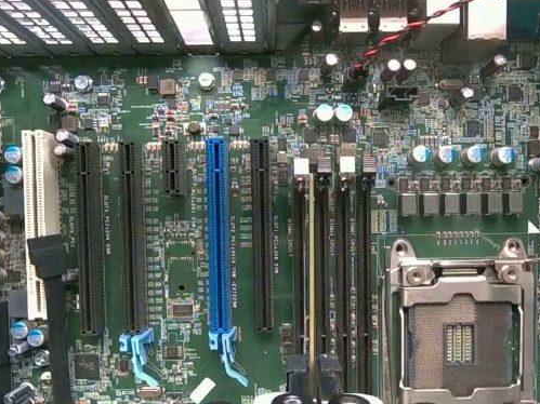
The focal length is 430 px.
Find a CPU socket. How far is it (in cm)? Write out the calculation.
Position in the image: (458, 314)
Opposite edges: (384, 334), (534, 334)
Size in pixels = 534 − 384 = 150 px
Real size ≈ 7.5 cm
Distance from the camera = focal length × real size ÷ size in pixels = 430 × 7.5 ÷ 150 = 21.5 cm
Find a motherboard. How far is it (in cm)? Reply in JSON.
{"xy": [254, 211], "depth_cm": 19.8}
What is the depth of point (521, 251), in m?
0.209
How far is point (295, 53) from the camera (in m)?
0.204
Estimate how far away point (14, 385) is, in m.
0.205
